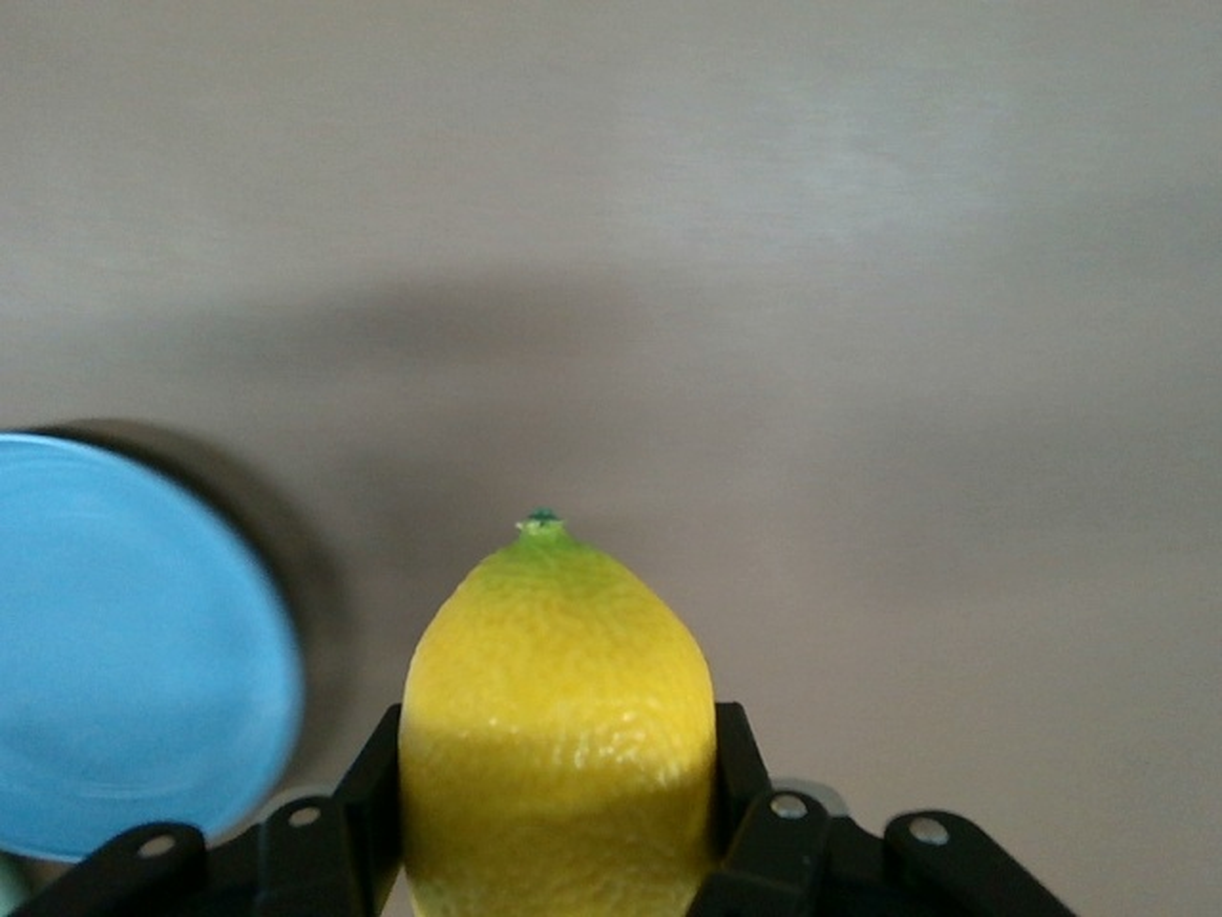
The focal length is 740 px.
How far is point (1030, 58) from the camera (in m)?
0.26
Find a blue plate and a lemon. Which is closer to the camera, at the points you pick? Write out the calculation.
Blue plate: pixel (155, 682), depth ≈ 31.7 cm
Lemon: pixel (558, 736), depth ≈ 11.4 cm
Compare the depths: 11.4 < 31.7
Answer: lemon
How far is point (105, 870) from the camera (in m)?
0.10
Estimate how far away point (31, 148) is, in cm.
26.7
